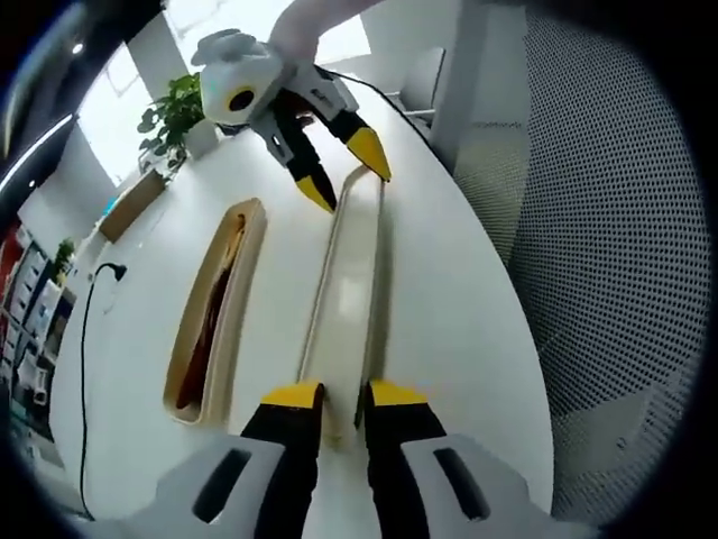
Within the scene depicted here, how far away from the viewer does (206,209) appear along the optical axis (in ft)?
1.111

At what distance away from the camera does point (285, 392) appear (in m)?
0.094

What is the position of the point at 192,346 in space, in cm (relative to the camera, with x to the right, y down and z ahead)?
(-13.7, 6.4, 16.4)

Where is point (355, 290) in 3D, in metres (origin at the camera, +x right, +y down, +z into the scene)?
(0.003, 0.012, 0.157)

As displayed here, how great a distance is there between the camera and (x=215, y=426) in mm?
127

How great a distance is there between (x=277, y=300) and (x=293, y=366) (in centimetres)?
5.8

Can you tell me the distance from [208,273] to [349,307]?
15.2 cm

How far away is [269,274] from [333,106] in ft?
0.507

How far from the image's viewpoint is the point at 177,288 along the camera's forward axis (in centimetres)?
23.2

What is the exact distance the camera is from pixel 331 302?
160 millimetres

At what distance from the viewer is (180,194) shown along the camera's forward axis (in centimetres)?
47.0

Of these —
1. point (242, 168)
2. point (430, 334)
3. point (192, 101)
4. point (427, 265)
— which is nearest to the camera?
point (430, 334)

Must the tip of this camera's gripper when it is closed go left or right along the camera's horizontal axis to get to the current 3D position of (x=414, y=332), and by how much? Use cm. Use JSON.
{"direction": "right", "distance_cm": 4.2}

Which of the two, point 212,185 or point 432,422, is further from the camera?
point 212,185

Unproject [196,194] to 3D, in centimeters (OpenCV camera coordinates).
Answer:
(-32.9, -16.5, 41.0)

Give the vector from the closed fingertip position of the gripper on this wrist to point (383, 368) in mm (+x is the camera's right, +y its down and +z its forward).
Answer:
(22, 7, 9)

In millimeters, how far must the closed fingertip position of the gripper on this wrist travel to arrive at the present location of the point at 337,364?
6

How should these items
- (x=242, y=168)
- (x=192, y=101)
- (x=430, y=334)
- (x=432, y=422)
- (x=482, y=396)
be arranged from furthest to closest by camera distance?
(x=192, y=101), (x=242, y=168), (x=430, y=334), (x=482, y=396), (x=432, y=422)

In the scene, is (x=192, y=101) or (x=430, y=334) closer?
(x=430, y=334)

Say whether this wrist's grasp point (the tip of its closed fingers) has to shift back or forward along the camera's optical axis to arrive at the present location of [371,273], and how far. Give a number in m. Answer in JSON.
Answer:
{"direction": "forward", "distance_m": 0.035}

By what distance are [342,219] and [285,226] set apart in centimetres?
6.9

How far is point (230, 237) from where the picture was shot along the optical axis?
9.39 inches

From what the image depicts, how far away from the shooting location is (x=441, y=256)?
17.1 cm

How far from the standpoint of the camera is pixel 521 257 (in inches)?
6.40

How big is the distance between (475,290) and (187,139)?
3.232ft

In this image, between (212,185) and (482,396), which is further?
(212,185)

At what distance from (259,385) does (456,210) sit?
0.706 ft
